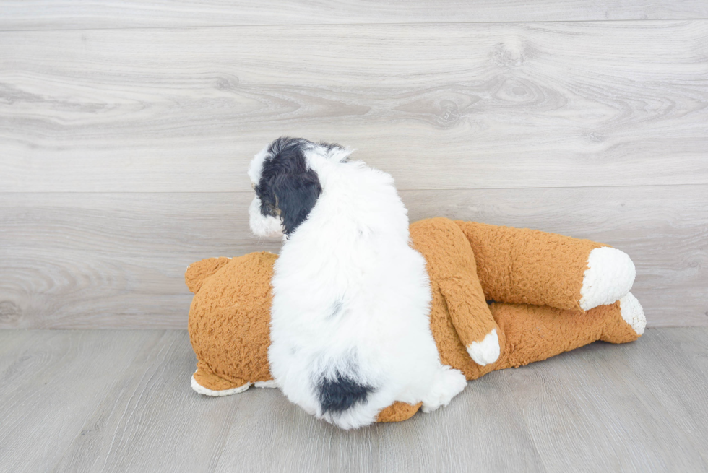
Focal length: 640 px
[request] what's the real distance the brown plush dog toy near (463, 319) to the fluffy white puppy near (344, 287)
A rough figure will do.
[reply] 15 cm
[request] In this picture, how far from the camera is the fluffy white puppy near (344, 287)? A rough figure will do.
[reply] 61 cm
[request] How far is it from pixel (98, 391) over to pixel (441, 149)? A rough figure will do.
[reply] 51 cm
